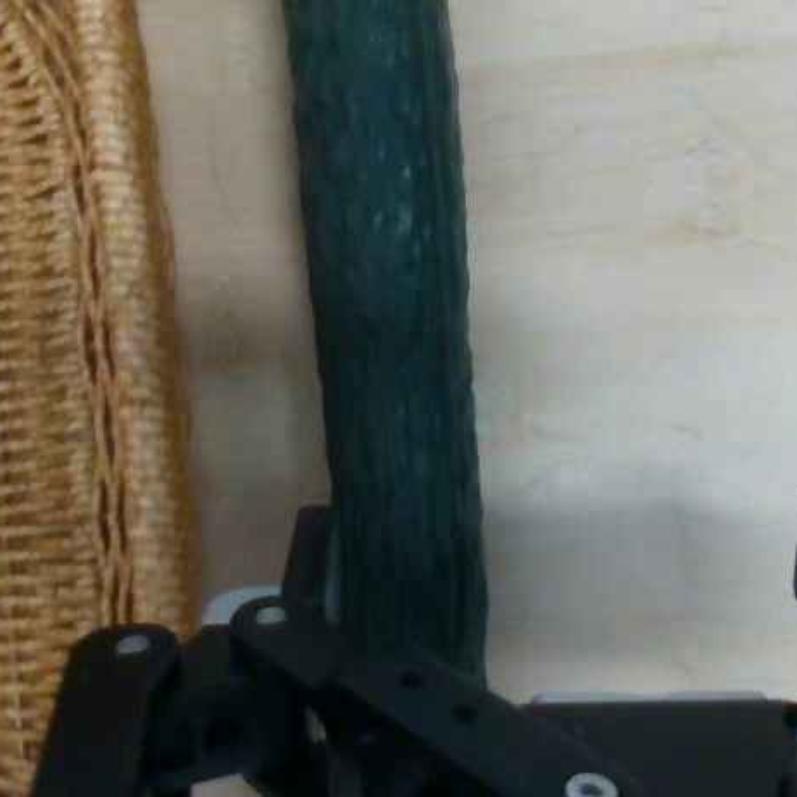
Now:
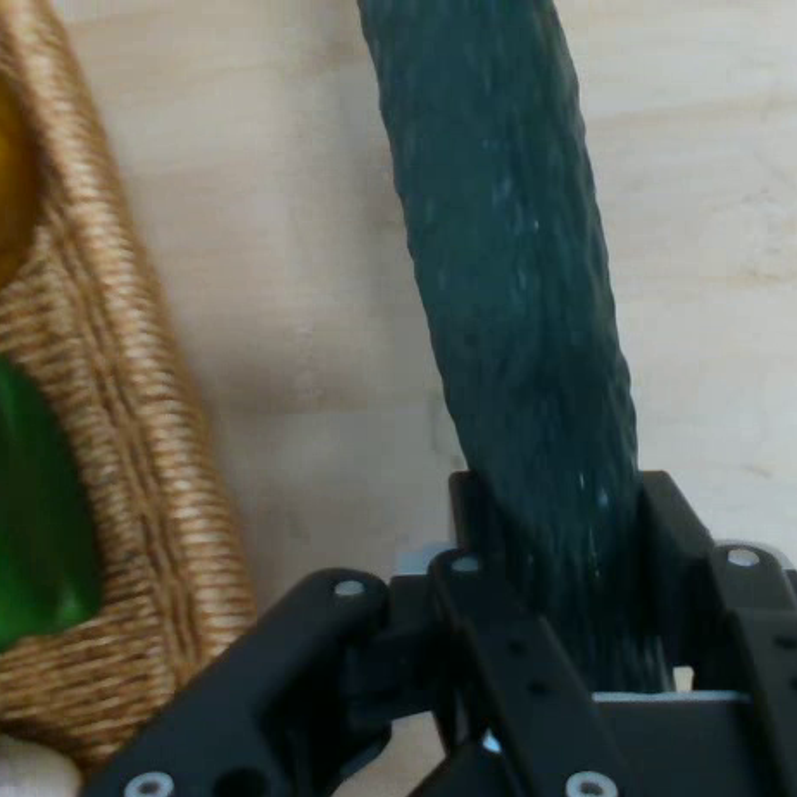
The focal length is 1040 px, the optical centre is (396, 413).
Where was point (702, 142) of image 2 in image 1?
[646, 89]
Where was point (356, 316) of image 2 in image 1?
[283, 264]
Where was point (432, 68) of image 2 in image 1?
out of view
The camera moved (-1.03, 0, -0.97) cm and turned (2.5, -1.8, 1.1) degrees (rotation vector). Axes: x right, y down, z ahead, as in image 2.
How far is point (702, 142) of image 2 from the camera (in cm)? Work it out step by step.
Match in image 1: (646, 89)
Lens distortion: small
Without the rotation = (646, 89) rotated by (-2.5, 1.8, -1.1) degrees = (672, 131)
Disparity in x = 672 − 702 = -30 px
Pixels from centre = 672 − 396 = 276 px
Depth = (focal length × move right − pixels from centre × move ahead) ÷ disparity = (1040 × (-1.03) − 276 × (-0.97)) ÷ (-30) = (-1071.2 − (-267.72)) ÷ (-30) = -803.48 ÷ (-30) = 26.8 cm
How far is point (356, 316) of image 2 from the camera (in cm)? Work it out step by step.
Match in image 1: (283, 264)
Lens distortion: small
Without the rotation = (283, 264) rotated by (-2.5, 1.8, -1.1) degrees = (314, 312)
Disparity in x = 314 − 356 = -42 px
Pixels from centre = 314 − 396 = -82 px
Depth = (focal length × move right − pixels from centre × move ahead) ÷ disparity = (1040 × (-1.03) − (-82) × (-0.97)) ÷ (-42) = (-1071.2 − 79.54) ÷ (-42) = -1150.74 ÷ (-42) = 27.4 cm
